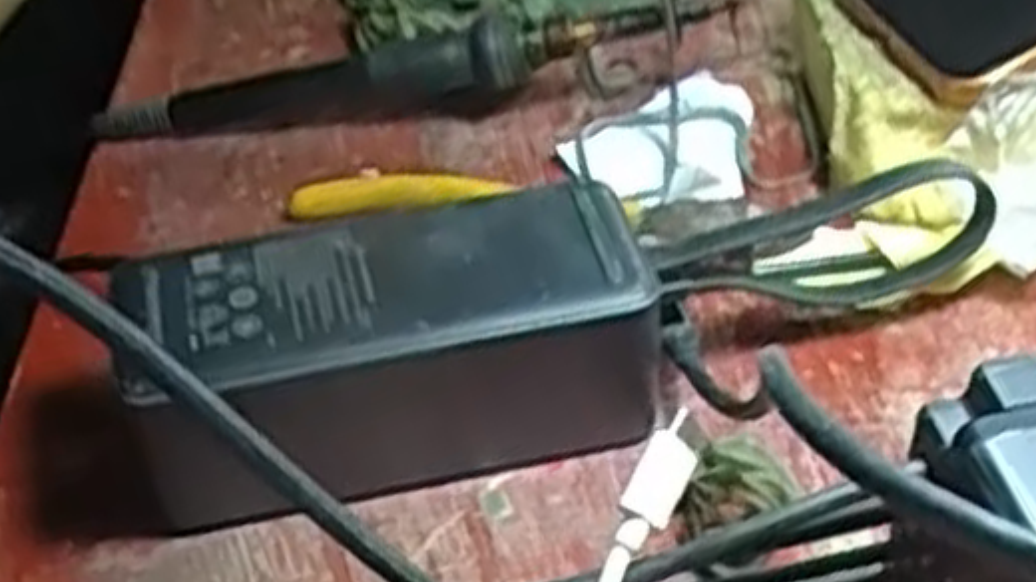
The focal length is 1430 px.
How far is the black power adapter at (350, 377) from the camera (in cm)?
37.1
